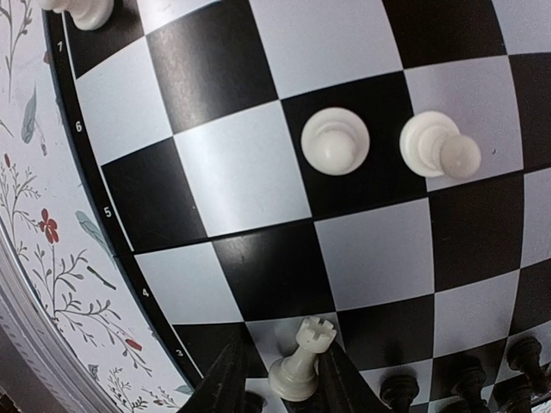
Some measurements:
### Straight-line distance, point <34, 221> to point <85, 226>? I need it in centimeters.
4.7 cm.

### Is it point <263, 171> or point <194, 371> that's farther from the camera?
Point <194, 371>.

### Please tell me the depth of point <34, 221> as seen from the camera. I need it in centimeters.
12.5 cm.

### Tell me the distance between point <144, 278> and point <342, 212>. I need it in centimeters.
7.3 cm.

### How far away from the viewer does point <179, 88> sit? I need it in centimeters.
7.2 cm.

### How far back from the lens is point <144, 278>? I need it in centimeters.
9.7 cm.

